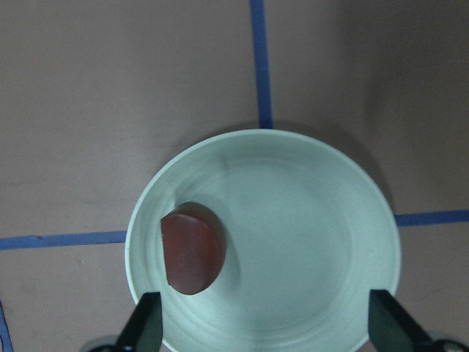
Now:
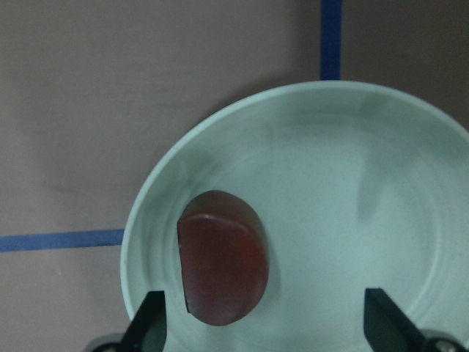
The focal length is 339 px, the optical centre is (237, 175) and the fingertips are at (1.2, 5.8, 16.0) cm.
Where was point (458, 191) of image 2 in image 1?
[361, 203]
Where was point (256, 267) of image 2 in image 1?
[213, 251]
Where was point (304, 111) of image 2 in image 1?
[248, 148]
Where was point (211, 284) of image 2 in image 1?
[182, 263]
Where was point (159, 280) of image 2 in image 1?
[153, 268]
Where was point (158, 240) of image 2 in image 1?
[152, 238]
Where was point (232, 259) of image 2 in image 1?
[197, 245]
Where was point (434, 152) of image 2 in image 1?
[339, 175]
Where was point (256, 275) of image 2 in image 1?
[213, 258]
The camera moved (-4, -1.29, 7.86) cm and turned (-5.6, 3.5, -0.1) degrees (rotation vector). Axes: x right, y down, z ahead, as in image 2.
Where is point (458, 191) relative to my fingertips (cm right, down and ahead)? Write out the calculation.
In image 1: (361, 203)
Lens distortion: small
Corrected for the turn = (361, 203) rotated by (5.6, -3.5, 0.1) degrees = (338, 170)
Disparity in x = 338 - 458 = -120 px
Pixels from centre = 338 - 237 = 101 px
Depth = (focal length * move right - pixels from centre * move ahead) / disparity = (339 * (-4) - 101 * 7.86) / (-120) = (-1356 - 793.86) / (-120) = -2149.86 / (-120) = 17.9 cm
Right of the camera = (x - centre x) * depth / focal length = (458 - 237) * 17.9 / 339 = 11.7 cm
Down from the camera = (y - centre y) * depth / focal length = (191 - 175) * 17.9 / 339 = 0.8 cm
From the fingertips = (right, down, depth) - fingertips = (11.7, 0.8, 17.9) - (1.2, 5.8, 16.0) = (10.5, -5.0, 1.9) cm
Would the fingertips close on that exact spot? no
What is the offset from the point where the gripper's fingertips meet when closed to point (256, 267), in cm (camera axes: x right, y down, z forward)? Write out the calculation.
In image 1: (213, 251)
Lens distortion: small
Corrected for the turn = (213, 251) rotated by (5.6, -3.5, 0.1) degrees = (193, 217)
Disparity in x = 193 - 256 = -63 px
Pixels from centre = 193 - 237 = -44 px
Depth = (focal length * move right - pixels from centre * move ahead) / disparity = (339 * (-4) - (-44) * 7.86) / (-63) = (-1356 - (-345.84)) / (-63) = -1010.16 / (-63) = 16.0 cm
Right of the camera = (x - centre x) * depth / focal length = (256 - 237) * 16.0 / 339 = 0.9 cm
Down from the camera = (y - centre y) * depth / focal length = (267 - 175) * 16.0 / 339 = 4.3 cm
From the fingertips = (right, down, depth) - fingertips = (0.9, 4.3, 16.0) - (1.2, 5.8, 16.0) = (-0.3, -1.5, 0.0) cm
Would the fingertips close on that exact spot? maybe
